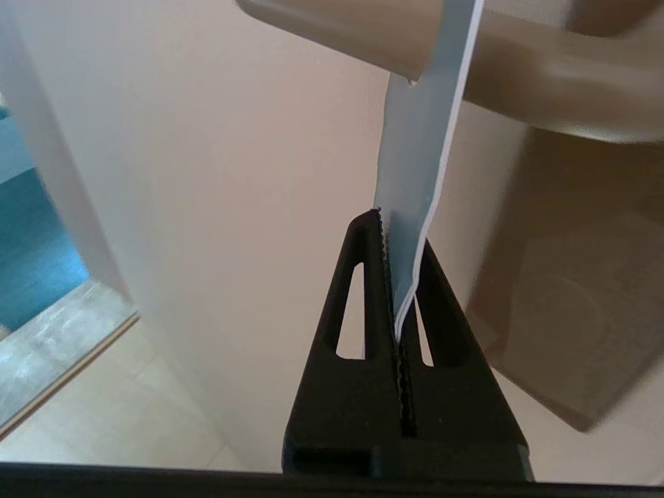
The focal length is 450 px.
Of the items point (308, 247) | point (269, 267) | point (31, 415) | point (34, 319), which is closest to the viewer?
point (308, 247)

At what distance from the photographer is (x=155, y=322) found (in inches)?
41.60

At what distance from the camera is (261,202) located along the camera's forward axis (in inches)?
13.53

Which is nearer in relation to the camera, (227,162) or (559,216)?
(559,216)

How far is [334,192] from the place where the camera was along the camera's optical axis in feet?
0.877

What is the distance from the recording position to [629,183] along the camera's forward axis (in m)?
0.137

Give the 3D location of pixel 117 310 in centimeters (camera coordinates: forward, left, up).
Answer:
(134.4, 63.5, -18.5)

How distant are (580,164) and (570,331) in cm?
7.0

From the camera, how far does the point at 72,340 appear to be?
4.177ft

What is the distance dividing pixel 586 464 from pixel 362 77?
0.739 ft

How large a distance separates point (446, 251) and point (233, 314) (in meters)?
0.386

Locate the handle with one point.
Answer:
(553,76)

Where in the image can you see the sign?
(416, 167)

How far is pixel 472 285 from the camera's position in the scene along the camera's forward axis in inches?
8.23

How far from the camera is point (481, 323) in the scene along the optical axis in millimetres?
213

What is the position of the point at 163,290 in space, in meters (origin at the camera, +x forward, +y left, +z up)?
(0.820, 0.305, -0.076)

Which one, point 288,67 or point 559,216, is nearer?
point 559,216

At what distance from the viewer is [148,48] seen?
0.337 meters

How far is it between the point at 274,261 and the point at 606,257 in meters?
0.267
